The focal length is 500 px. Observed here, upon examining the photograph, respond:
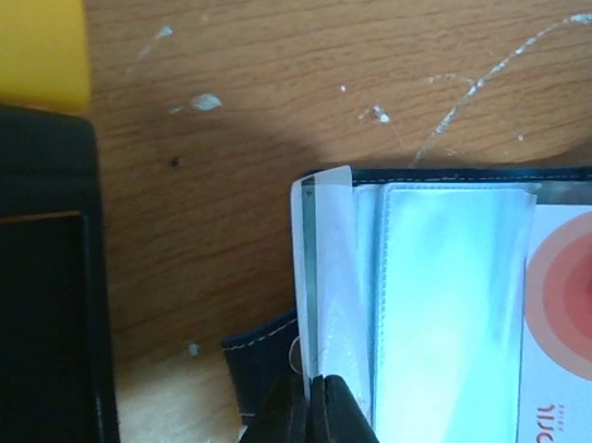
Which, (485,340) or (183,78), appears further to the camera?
(485,340)

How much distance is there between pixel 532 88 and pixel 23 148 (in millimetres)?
152

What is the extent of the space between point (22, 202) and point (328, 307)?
7.5 cm

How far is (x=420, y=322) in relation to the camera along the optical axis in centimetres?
13.7

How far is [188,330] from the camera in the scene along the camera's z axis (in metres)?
0.121

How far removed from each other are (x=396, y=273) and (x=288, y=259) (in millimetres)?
30

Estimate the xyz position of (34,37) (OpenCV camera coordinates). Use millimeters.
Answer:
(-36, -26, 68)

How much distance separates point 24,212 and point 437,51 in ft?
0.398

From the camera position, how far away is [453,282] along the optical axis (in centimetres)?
13.9

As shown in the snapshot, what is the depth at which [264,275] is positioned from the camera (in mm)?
128

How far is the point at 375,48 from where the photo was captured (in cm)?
13.7

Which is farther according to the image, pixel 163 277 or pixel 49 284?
pixel 163 277

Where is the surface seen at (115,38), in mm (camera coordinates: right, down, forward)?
(-40, -41, 110)

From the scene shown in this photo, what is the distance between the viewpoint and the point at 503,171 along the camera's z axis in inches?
6.13

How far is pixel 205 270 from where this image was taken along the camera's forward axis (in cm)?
12.1

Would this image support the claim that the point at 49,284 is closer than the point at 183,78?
Yes

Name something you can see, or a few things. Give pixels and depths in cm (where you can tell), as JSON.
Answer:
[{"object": "wooden table", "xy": [506, 35], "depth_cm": 15.6}, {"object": "upright clear pocket leaf", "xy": [330, 275]}]

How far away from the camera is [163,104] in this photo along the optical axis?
11.5 centimetres
